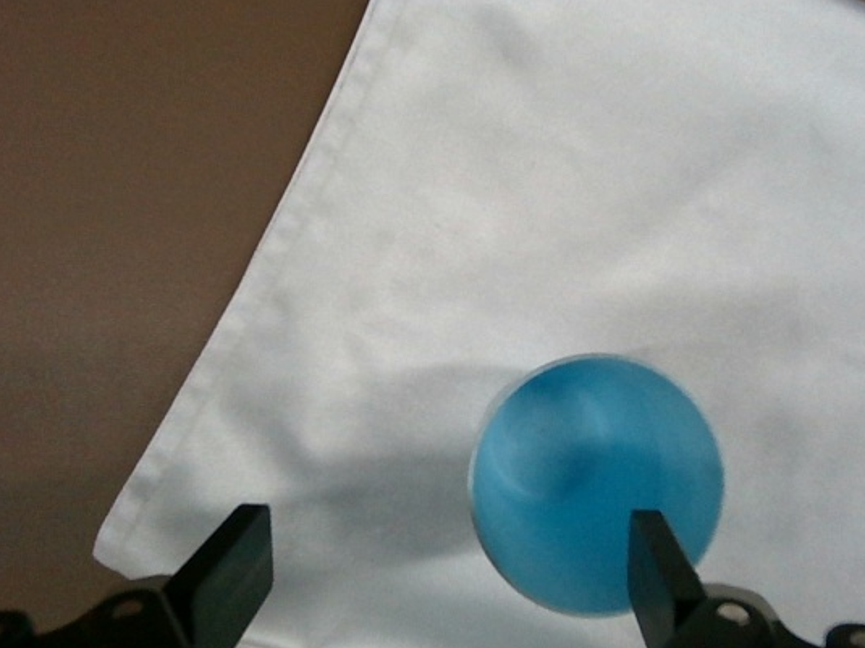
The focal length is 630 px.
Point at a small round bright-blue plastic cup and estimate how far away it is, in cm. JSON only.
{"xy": [594, 440], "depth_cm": 25.3}
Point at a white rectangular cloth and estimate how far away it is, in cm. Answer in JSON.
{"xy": [608, 133], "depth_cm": 27.3}
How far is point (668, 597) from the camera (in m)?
0.115
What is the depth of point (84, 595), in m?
0.244
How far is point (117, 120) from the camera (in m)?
0.257
